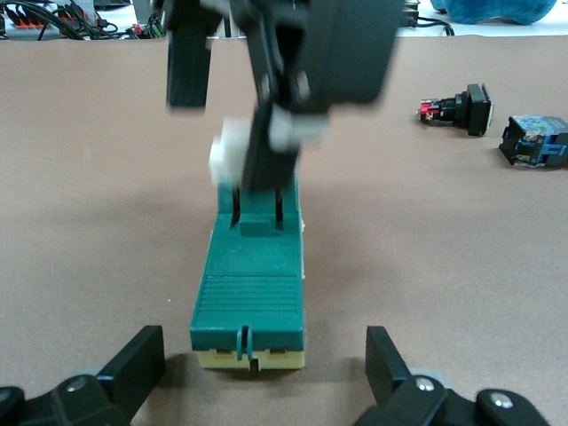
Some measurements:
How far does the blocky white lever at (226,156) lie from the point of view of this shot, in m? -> Approx. 0.157 m.
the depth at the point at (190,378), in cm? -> Approx. 14.1 cm.
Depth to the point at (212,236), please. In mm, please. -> Approx. 163 mm.
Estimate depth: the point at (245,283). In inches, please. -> Approx. 5.5 in.
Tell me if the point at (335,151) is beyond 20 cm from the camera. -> Yes.
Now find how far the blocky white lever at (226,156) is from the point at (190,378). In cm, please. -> Approx. 9.6 cm.
